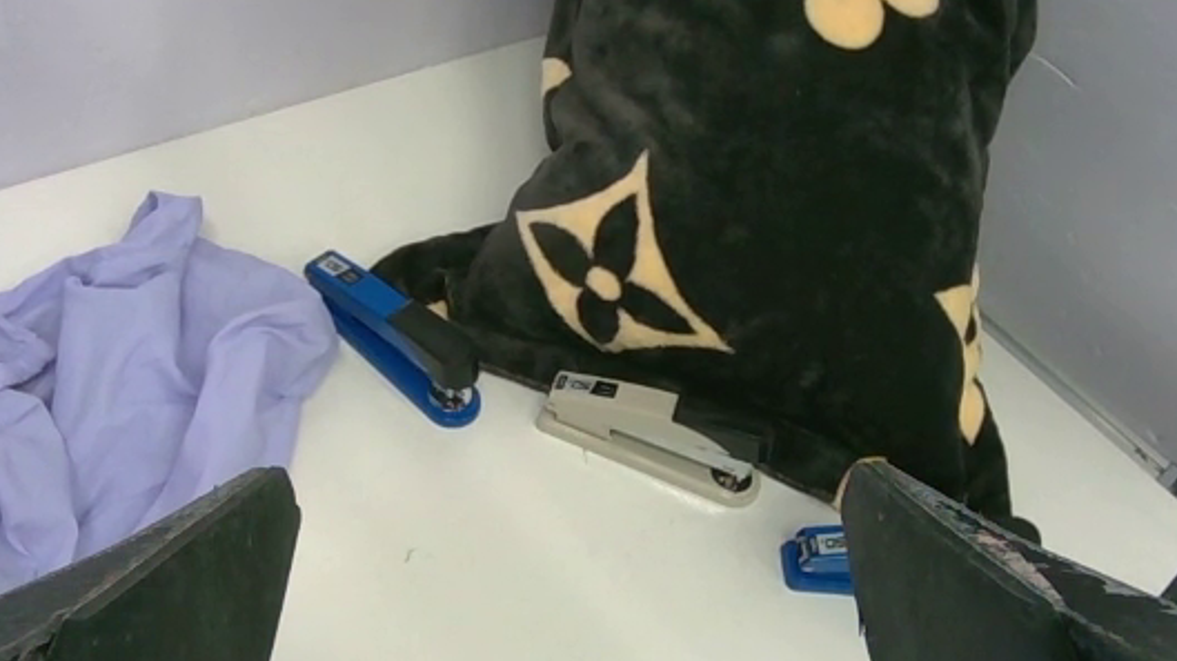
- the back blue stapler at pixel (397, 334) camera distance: 602 mm
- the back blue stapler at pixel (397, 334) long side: 148 mm
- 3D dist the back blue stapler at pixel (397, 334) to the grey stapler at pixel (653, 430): 172 mm
